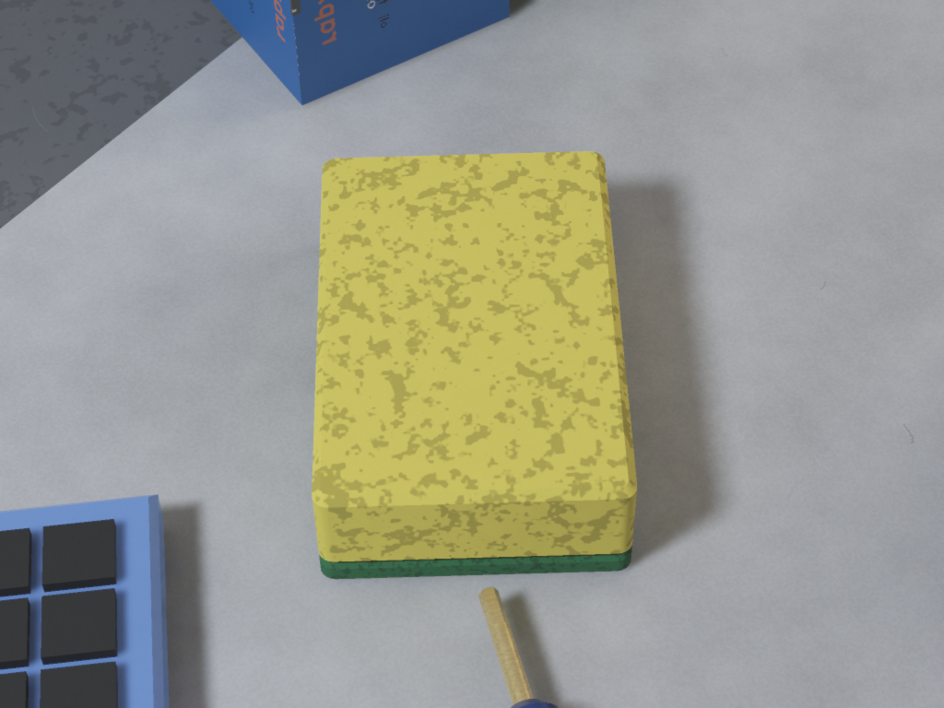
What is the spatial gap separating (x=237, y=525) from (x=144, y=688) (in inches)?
2.23

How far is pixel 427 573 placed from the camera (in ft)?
1.523

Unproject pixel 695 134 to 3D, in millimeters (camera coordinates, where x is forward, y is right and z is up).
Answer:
(562, 62, 61)

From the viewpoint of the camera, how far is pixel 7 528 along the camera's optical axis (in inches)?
18.08

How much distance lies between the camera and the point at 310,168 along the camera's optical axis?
0.555 m

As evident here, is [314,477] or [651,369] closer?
[314,477]

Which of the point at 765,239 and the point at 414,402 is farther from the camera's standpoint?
the point at 765,239

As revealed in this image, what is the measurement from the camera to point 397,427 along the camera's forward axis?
456 mm

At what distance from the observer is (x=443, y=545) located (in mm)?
456

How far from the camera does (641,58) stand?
0.583 meters

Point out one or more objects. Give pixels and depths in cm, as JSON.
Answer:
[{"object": "sponge", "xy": [470, 369], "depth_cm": 46.7}]

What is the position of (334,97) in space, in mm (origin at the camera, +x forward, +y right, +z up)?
(574, -39, 73)

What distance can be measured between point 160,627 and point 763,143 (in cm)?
22.3

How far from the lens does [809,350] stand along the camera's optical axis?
0.510 metres

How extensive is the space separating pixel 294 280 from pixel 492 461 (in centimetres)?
10.3

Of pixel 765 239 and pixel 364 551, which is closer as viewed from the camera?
pixel 364 551

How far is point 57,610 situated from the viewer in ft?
1.447

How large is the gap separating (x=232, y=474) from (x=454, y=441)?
0.064 meters
